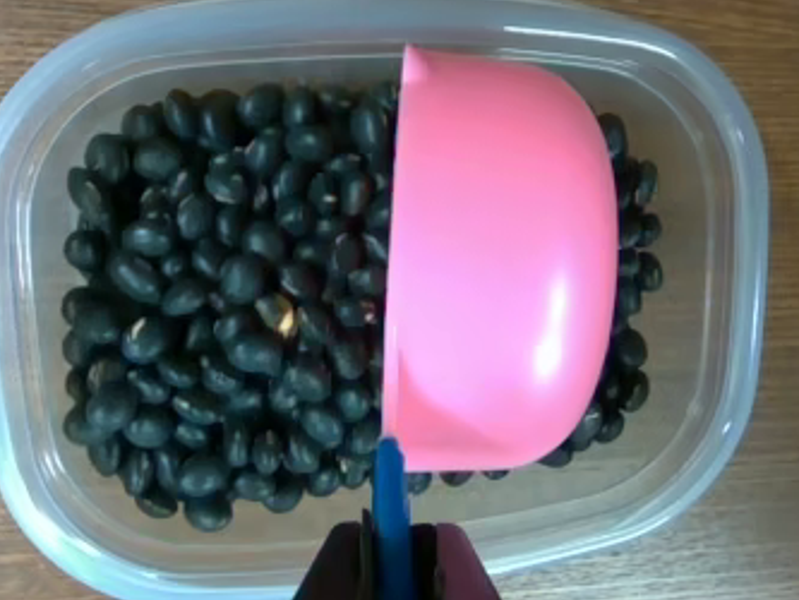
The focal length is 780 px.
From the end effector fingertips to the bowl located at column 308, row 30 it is 3.7 in.
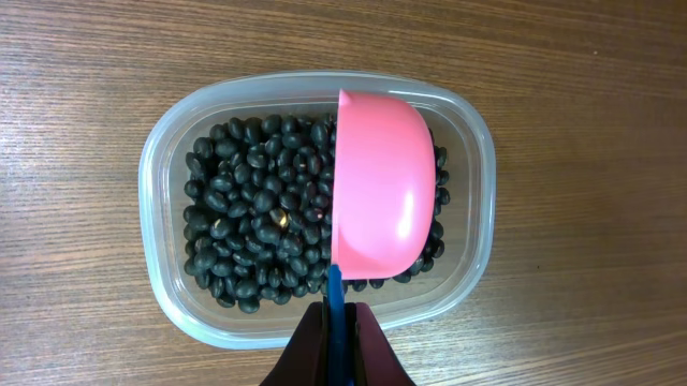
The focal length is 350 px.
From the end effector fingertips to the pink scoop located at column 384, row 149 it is 2.2 in.
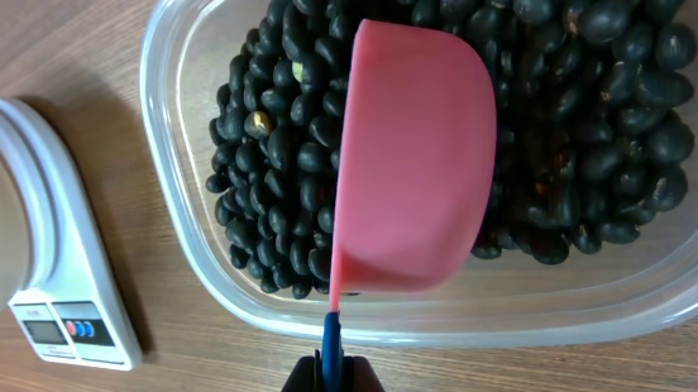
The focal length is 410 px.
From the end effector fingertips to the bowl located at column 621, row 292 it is 2.6 in.
